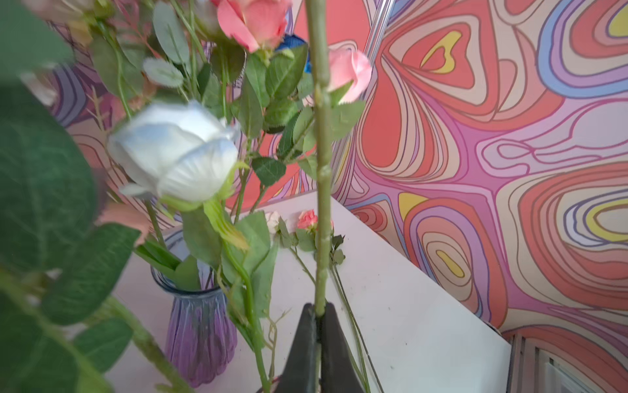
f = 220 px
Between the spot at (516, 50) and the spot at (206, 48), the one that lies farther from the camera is the spot at (516, 50).
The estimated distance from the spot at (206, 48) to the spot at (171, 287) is 9 in.
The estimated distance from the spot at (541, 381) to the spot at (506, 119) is 22 in.
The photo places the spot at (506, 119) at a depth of 21 in.
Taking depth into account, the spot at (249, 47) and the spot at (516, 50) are 24 in apart.
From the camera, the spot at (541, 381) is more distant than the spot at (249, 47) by 11 in.
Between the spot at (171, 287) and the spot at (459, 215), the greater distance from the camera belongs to the spot at (459, 215).
